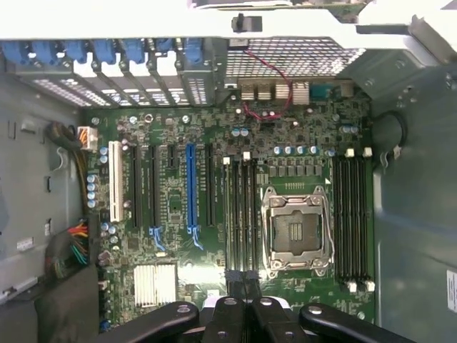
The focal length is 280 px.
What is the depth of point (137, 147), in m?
0.308
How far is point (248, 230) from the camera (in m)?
0.318
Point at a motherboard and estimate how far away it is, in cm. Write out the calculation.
Location: (202, 193)
Edges: (93, 211), (371, 204)
Size in pixels = √((371 − 93)² + (211 − 204)²) = 278 px
Actual size ≈ 31.8 cm
Distance from the camera = focal length × actual size ÷ size in pixels = 280 × 31.8 ÷ 278 = 32.0 cm
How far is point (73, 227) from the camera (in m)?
0.275
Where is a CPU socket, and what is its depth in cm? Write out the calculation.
Location: (297, 242)
Edges: (297, 195), (298, 269)
Size in pixels = √((298 − 297)² + (269 − 195)²) = 74 px
Actual size ≈ 8.3 cm
Distance from the camera = focal length × actual size ÷ size in pixels = 280 × 8.3 ÷ 74 = 31.4 cm
